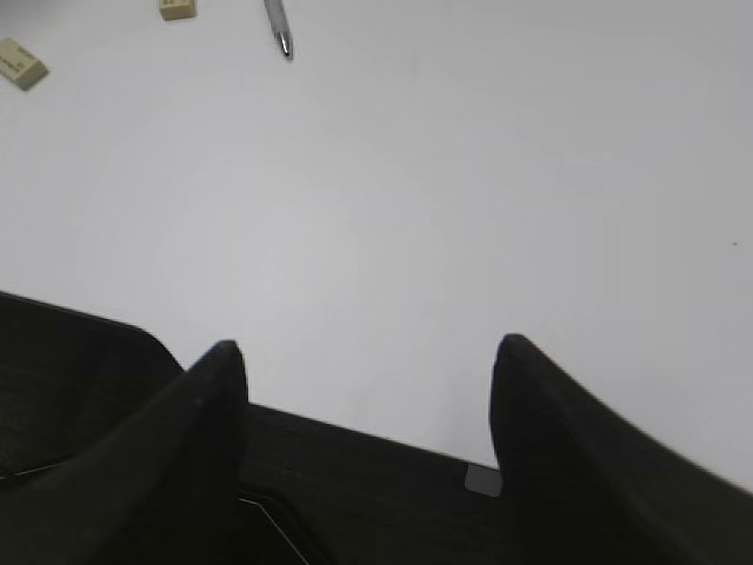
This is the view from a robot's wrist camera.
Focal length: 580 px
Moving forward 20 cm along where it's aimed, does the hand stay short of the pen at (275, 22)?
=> yes
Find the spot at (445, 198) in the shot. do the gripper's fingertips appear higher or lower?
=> lower
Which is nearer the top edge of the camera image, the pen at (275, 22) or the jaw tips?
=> the pen at (275, 22)
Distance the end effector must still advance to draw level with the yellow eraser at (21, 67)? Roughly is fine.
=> 29 cm
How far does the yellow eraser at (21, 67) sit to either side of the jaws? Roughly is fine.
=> 22 cm left
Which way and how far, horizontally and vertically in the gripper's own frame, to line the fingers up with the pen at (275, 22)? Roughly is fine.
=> 6 cm left, 6 cm up
